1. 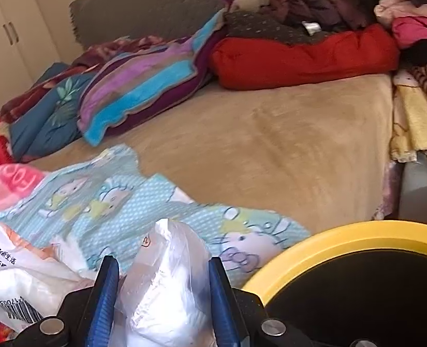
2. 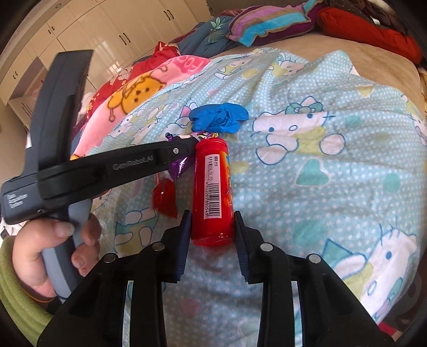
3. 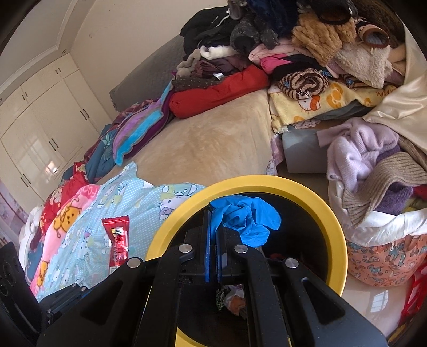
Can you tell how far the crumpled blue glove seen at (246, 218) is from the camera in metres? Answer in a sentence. Looking through the camera, the crumpled blue glove seen at (246, 218) is about 0.122 meters away.
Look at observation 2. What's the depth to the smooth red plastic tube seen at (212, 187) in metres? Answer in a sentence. The estimated depth of the smooth red plastic tube seen at (212, 187) from the camera is 0.119 meters.
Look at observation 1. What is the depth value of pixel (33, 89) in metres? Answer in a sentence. The z-distance from the camera to pixel (33, 89) is 1.320 meters.
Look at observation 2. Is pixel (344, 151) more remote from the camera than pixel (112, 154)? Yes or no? yes
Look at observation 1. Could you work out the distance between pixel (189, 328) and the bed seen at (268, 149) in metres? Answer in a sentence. distance from pixel (189, 328) to the bed seen at (268, 149) is roughly 0.449 meters
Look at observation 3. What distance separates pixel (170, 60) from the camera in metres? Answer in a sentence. Seen from the camera, pixel (170, 60) lies at a depth of 1.228 meters.
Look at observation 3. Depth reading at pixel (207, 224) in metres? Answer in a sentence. Pixel (207, 224) lies at roughly 0.103 meters from the camera.
